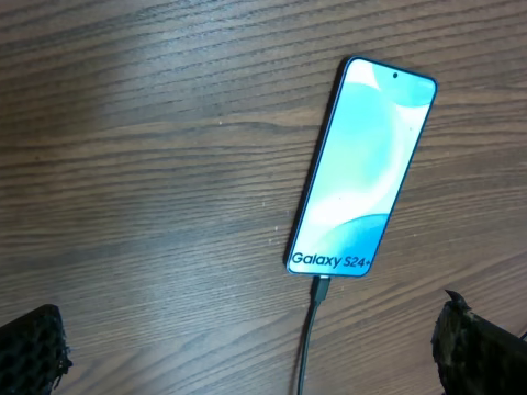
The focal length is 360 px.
Can you estimate how long the phone at (383, 97) is, in centimetres? Leave out the unit.
15.5
Range to the phone at (383, 97), in centimetres? Leave out the unit.
23.6
